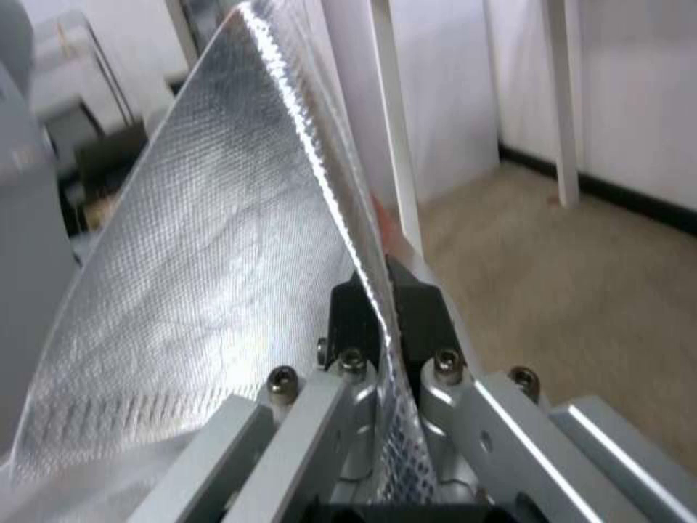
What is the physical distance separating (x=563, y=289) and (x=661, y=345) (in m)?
0.220

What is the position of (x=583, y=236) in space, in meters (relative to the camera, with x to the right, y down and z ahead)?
(0.659, -0.061, 0.983)

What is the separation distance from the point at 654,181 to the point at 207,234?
1.138m

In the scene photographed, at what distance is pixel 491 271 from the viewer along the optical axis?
1.022 metres

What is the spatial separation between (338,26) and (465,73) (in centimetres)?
51.9

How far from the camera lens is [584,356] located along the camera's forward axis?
2.327 ft

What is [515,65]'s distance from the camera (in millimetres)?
1292

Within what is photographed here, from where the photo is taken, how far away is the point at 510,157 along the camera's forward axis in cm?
149.9

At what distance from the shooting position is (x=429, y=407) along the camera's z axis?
9.3cm

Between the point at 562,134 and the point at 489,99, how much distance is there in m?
0.462

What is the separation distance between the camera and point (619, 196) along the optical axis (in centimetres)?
101.0

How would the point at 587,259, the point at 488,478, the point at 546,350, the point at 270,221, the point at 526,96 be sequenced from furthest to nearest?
the point at 526,96 → the point at 587,259 → the point at 546,350 → the point at 270,221 → the point at 488,478

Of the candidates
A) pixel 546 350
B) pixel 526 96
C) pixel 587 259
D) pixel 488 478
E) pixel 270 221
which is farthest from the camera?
pixel 526 96

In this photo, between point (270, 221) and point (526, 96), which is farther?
point (526, 96)

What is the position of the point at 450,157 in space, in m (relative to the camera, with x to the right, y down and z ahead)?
(0.429, -0.342, 1.489)

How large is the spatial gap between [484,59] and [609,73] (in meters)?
0.539

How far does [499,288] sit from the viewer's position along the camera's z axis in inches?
37.66

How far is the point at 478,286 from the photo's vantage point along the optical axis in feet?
3.265

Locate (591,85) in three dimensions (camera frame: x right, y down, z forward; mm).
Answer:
(696, -388, 1001)

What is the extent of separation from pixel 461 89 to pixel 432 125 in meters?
0.154

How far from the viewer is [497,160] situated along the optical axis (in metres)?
1.536

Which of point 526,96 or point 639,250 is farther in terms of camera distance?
point 526,96

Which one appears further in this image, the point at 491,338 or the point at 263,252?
the point at 491,338
